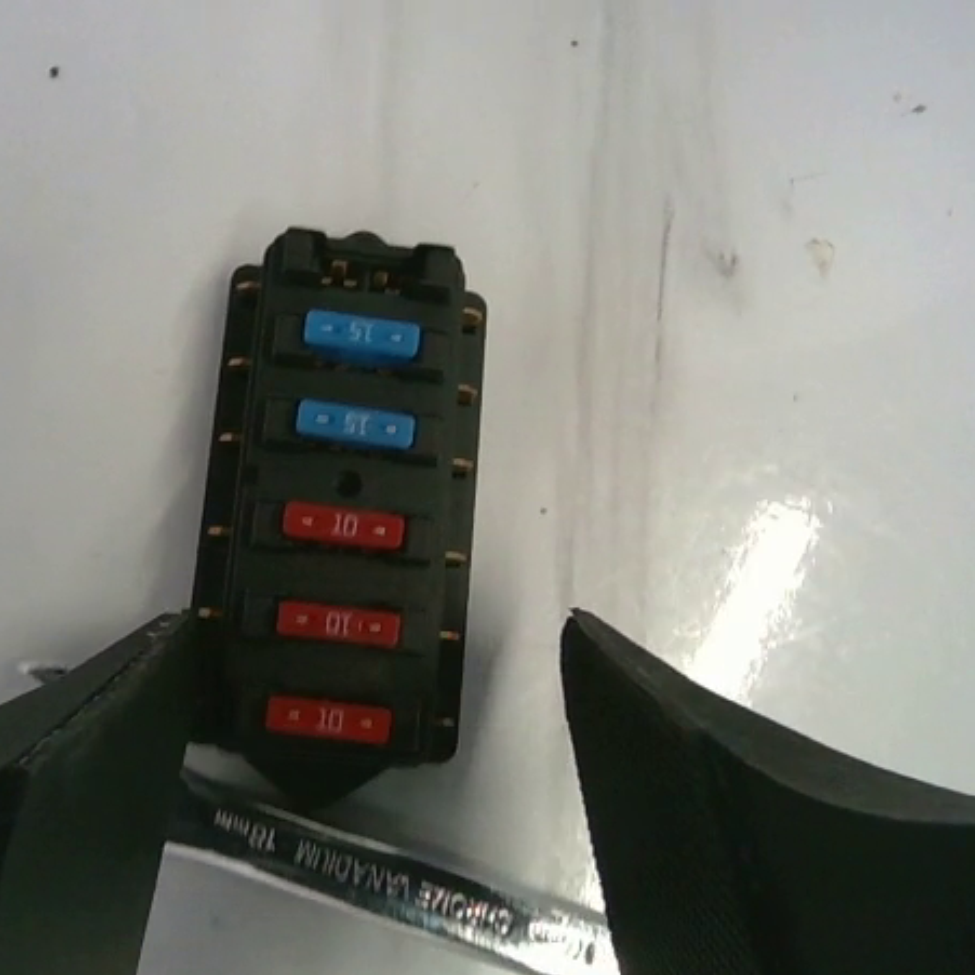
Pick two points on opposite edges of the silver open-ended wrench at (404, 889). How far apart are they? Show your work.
Real size: about 1.3 cm
Endpoints: (393, 919), (418, 854)
Size in pixels = sqrt((418 - 393)^2 + (919 - 854)^2) = 70 px
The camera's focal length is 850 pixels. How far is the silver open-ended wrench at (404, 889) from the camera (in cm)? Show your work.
Depth = focal length * real size / size in pixels = 850 * 1.3 / 70 = 15.8 cm
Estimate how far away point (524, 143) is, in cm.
18.9
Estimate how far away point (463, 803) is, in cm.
16.5
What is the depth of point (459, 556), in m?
0.158
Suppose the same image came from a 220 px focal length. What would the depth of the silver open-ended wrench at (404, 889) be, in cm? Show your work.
Depth = focal length * real size / size in pixels = 220 * 1.3 / 70 = 4.1 cm
